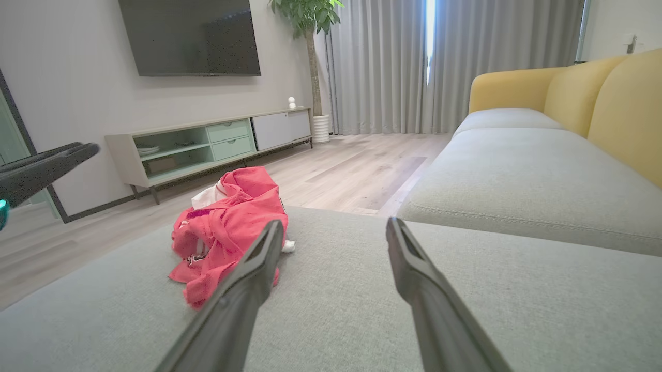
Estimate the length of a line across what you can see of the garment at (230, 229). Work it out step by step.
True size ≈ 16.6 cm
Edges: (181, 260), (280, 198)
Apparent size = √((280 − 181)² + (260 − 198)²) = 117 px
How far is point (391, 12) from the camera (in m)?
3.137
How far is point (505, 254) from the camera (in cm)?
31.7
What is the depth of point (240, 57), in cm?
242.9
